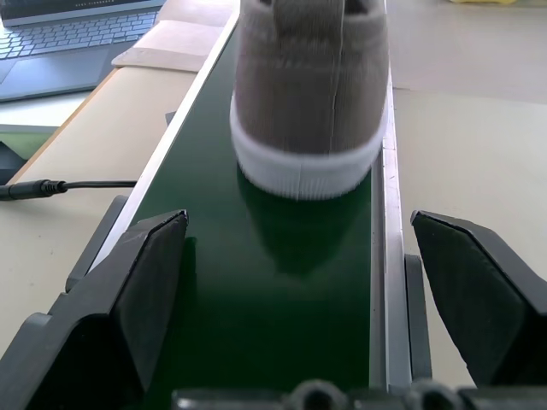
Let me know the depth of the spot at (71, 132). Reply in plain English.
The range from the camera to the spot at (71, 132) is 25.5 centimeters.
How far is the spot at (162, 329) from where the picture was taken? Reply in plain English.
Seen from the camera, the spot at (162, 329) lies at a depth of 8.2 centimeters.
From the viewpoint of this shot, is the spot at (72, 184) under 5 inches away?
No
